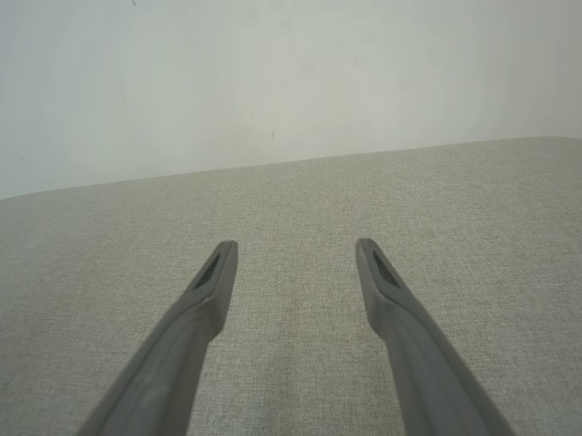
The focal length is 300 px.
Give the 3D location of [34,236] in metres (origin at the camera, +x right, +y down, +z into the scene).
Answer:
(-0.300, 0.022, 0.356)

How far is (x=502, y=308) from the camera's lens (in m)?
0.17

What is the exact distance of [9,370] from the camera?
0.20m

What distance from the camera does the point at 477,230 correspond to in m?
0.24

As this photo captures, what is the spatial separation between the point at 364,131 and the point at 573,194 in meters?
0.38

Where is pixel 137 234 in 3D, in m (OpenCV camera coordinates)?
(-0.159, 0.017, 0.317)

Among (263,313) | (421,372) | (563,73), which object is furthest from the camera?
(563,73)

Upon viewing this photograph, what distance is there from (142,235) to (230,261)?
245mm

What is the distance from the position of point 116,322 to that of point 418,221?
0.26 meters

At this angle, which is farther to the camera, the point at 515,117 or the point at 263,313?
the point at 515,117

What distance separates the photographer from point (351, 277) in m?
0.22

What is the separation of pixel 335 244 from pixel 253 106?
433 millimetres

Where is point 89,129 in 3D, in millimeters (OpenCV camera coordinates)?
(-426, -188, 662)

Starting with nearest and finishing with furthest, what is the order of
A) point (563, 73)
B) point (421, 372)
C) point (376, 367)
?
point (421, 372) < point (376, 367) < point (563, 73)

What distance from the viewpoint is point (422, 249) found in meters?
0.23

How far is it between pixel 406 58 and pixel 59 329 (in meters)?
0.60

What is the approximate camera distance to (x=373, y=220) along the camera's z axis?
27.0 cm

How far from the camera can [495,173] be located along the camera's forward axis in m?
0.32

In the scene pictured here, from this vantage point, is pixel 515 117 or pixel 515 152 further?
pixel 515 117

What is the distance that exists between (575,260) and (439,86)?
0.43 m

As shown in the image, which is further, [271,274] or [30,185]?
[30,185]

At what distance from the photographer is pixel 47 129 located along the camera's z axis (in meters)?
0.67

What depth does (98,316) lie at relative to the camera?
228 millimetres
